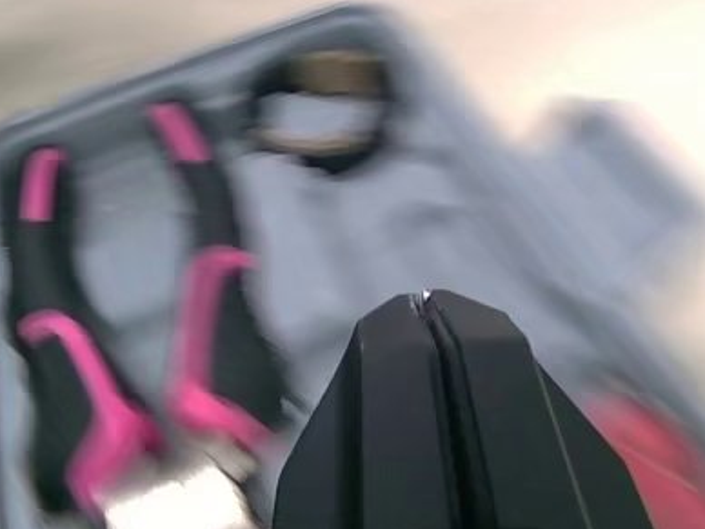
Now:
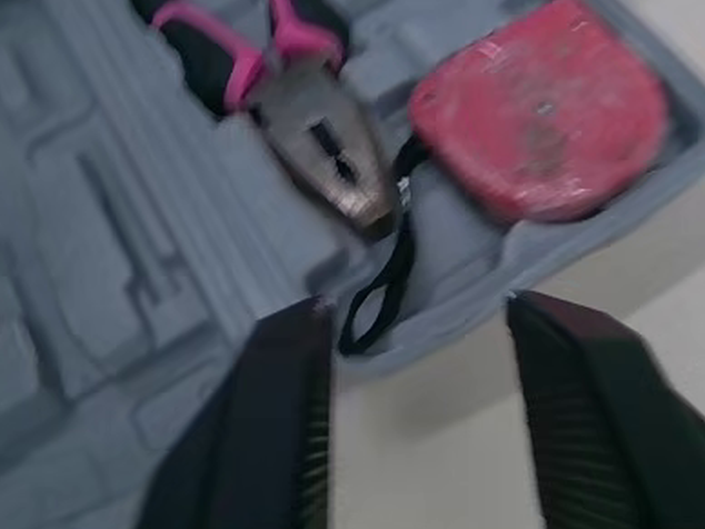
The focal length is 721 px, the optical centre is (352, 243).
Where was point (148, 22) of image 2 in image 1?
[12, 332]
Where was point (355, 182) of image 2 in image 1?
out of view
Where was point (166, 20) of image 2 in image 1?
[31, 337]
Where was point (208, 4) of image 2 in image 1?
[111, 310]
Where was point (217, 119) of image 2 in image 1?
[45, 512]
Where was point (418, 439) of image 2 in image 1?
out of view
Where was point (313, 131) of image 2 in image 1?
out of view
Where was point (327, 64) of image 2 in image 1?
[233, 461]
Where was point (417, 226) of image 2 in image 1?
out of view
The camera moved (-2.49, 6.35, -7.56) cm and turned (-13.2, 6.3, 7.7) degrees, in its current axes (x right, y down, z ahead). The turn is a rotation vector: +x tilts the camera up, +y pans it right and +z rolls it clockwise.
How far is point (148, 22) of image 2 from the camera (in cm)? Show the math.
Match in image 1: (12, 332)
Lens distortion: small
Corrected for the turn = (12, 332) rotated by (13.2, -6.3, -7.7) degrees = (-82, 219)
Disparity in x = -82 − 148 = -230 px
Pixels from centre = -82 − 352 = -434 px
Depth = (focal length × move right − pixels from centre × move ahead) ÷ disparity = (721 × (-2.49) − (-434) × (-7.56)) ÷ (-230) = (-1795.29 − 3281.04) ÷ (-230) = -5076.33 ÷ (-230) = 22.1 cm
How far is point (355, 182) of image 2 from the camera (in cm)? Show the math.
Match in image 1: out of view, so can't triangulate
Depth by eye ≈ 19.0 cm
